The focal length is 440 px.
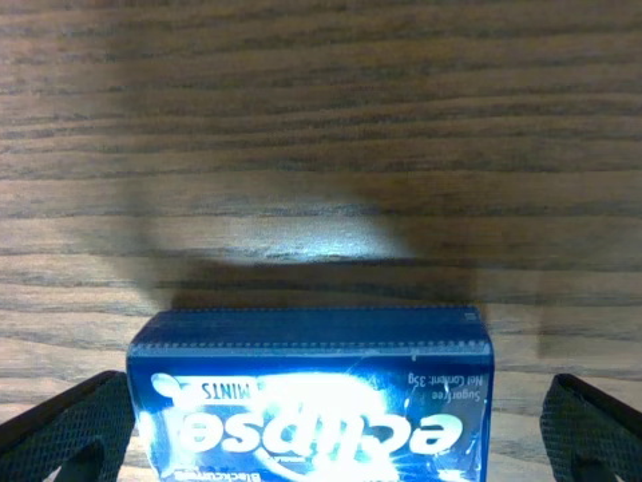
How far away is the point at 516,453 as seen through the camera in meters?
0.118

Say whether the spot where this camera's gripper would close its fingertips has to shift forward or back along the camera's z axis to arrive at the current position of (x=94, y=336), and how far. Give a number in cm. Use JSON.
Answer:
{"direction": "forward", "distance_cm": 2.6}

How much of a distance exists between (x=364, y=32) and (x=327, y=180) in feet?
0.101

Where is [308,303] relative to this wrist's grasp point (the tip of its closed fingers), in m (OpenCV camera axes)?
(-0.005, -0.018, 0.014)

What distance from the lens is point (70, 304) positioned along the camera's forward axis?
0.118 m

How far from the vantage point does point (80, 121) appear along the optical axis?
0.327 feet

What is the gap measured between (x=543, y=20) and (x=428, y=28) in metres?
0.022

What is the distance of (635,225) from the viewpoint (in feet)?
0.301

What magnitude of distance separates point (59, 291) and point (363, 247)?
0.082 m

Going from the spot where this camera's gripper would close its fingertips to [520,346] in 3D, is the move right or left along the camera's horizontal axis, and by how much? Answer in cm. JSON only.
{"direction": "right", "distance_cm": 4.8}

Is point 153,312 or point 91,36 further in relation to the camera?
point 153,312

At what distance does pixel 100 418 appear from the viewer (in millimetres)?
85

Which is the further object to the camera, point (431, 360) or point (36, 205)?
point (36, 205)

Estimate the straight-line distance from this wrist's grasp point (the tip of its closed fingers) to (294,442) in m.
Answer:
0.013

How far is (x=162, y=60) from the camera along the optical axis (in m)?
0.092

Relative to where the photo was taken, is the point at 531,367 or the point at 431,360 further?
the point at 531,367

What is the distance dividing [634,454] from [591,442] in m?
0.012

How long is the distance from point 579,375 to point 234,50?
0.112m

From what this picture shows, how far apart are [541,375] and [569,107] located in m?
0.065

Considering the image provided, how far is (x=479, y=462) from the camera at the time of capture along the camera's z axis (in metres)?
0.093

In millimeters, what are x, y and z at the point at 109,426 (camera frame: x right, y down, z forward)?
(-43, 37, 88)

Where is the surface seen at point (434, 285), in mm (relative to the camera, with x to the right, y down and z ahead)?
(27, 11, 103)

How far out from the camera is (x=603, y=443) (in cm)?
7.3

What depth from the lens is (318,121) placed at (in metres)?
0.093

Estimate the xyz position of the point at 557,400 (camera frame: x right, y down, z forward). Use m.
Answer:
(0.049, 0.033, 0.088)
